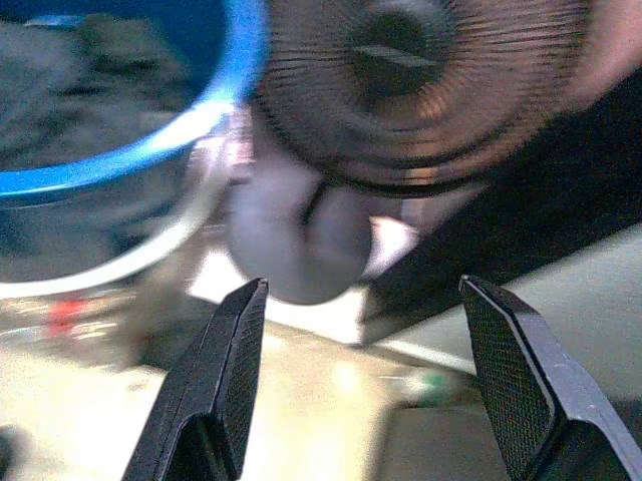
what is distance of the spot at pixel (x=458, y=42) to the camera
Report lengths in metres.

That's 0.375 metres.

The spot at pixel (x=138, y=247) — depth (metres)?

Maybe 0.318 metres.

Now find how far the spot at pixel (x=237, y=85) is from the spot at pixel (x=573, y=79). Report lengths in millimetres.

Somewhere around 308 millimetres.

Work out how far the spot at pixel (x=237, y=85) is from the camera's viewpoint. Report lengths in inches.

About 9.9 inches from the camera.

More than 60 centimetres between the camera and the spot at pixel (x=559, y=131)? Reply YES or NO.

NO

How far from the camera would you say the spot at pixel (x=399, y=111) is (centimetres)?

The spot at pixel (x=399, y=111) sits about 42.6 centimetres away.

